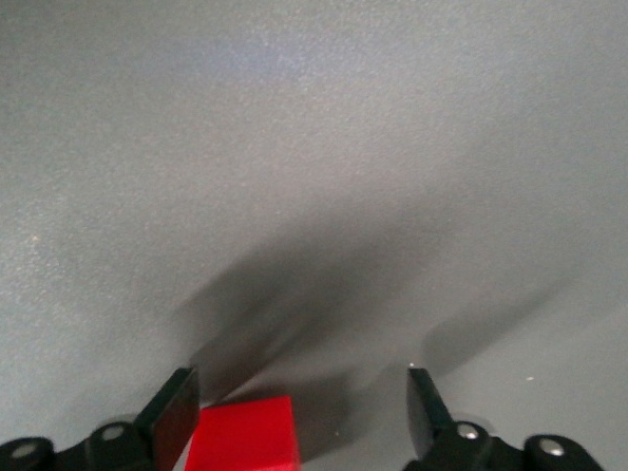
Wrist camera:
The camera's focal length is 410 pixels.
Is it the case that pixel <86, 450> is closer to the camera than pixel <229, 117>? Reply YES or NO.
YES
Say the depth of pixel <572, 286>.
15.7 centimeters
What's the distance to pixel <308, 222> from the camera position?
14.3 centimeters
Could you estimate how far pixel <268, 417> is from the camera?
14.1 centimeters
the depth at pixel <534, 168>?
14.6 centimeters
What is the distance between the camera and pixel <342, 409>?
16.1 centimeters
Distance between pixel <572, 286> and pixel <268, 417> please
12.6 centimeters
